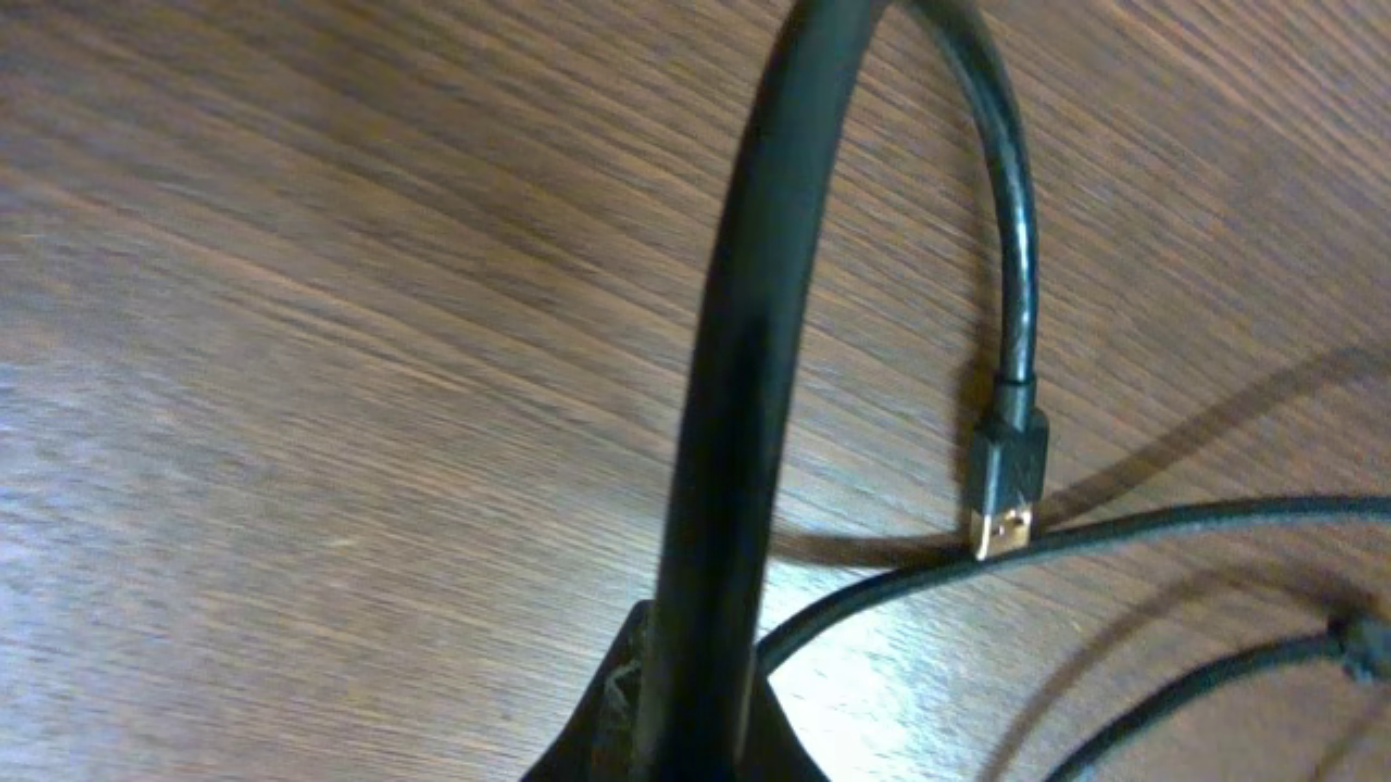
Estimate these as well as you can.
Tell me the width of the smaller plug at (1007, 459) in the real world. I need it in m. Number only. 0.016
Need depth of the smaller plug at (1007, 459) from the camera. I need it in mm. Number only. 141
